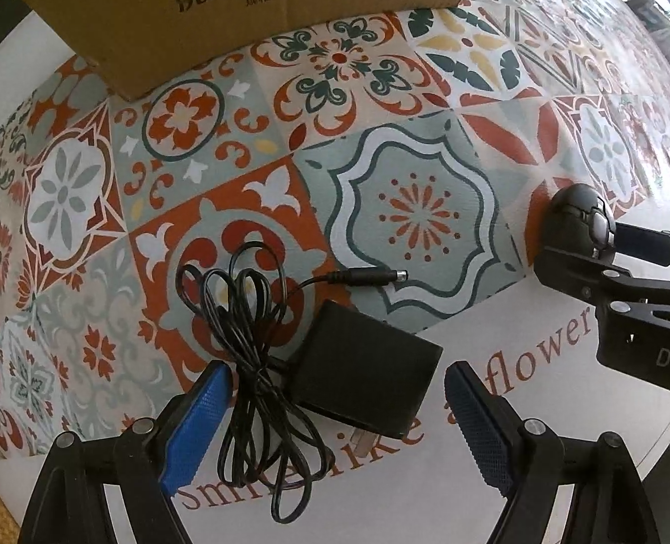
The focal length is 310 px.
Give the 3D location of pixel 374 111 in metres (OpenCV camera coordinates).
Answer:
(0.020, -0.083, 0.142)

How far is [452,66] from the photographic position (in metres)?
0.147

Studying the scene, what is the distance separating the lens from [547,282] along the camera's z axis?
0.121m

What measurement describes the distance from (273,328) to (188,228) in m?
0.063

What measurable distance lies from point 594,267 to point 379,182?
10.5cm

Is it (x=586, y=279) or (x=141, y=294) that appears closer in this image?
(x=586, y=279)

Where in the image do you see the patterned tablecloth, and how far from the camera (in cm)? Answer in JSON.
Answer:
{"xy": [407, 208], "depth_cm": 14.1}

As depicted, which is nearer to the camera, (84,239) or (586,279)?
(586,279)

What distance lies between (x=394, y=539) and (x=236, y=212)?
210mm

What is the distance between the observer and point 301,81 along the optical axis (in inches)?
5.54

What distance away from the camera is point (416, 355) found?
4.38 inches

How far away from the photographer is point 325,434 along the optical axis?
134mm

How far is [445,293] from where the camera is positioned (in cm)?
14.0

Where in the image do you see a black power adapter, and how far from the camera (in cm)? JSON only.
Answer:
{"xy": [367, 373], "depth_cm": 10.8}

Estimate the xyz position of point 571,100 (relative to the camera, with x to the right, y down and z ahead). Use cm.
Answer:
(17.9, -13.3, 15.3)

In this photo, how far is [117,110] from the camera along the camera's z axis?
134 millimetres

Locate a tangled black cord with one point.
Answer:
(252, 343)

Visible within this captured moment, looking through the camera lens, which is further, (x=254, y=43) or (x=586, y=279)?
(x=254, y=43)

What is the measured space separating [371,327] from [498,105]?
15.4 cm

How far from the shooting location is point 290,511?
131 mm
